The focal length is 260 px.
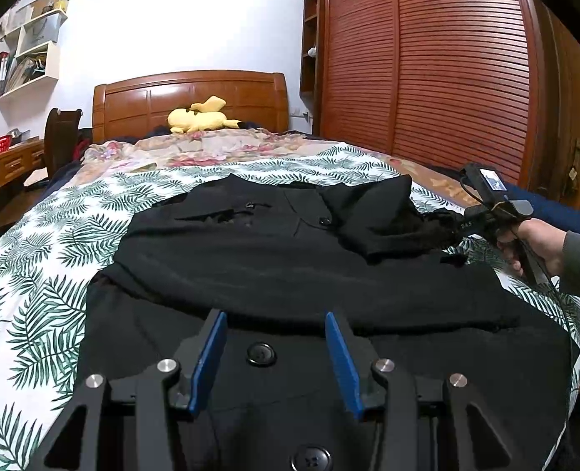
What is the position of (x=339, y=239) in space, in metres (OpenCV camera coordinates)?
(0.070, 0.005, 0.354)

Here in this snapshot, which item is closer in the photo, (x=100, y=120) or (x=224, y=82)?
(x=100, y=120)

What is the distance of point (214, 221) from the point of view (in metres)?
0.40

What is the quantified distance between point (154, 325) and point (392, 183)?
0.35 metres

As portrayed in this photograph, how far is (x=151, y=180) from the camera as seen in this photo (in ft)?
2.06

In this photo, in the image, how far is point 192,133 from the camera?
140.1 cm

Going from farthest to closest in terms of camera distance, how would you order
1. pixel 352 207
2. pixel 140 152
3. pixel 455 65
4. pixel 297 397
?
pixel 140 152 > pixel 455 65 > pixel 352 207 > pixel 297 397

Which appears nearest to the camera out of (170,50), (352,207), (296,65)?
(352,207)

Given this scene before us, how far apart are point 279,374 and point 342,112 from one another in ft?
5.19

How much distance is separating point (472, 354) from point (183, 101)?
1916 mm

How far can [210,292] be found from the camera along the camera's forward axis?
0.23 m

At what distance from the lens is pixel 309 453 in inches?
4.08

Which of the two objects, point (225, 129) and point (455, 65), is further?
point (225, 129)

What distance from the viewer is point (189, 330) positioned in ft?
0.65

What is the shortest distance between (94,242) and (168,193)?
25.3 cm

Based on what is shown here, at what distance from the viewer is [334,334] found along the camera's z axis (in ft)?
0.34

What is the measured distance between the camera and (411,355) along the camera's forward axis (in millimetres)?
174

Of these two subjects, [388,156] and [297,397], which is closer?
[297,397]

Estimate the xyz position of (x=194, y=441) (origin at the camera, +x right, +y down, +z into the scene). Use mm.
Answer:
(-53, 116, 102)

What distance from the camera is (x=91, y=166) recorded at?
3.057ft

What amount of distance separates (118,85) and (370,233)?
1.95 metres

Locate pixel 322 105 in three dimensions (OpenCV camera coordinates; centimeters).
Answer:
(23.3, -91.3, 162.5)

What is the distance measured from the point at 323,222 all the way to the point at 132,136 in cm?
161.4
